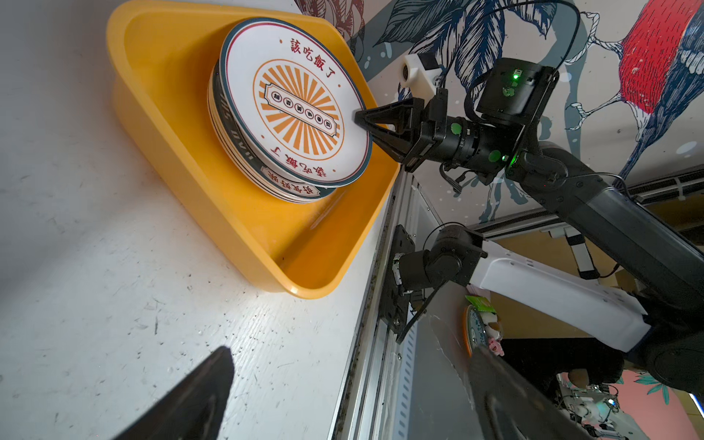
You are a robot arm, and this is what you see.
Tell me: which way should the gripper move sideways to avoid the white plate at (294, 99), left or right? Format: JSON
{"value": "right"}
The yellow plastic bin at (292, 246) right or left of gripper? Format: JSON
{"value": "left"}
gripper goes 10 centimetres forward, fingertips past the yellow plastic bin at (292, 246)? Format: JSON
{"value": false}
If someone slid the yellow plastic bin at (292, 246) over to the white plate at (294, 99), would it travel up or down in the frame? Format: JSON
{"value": "up"}
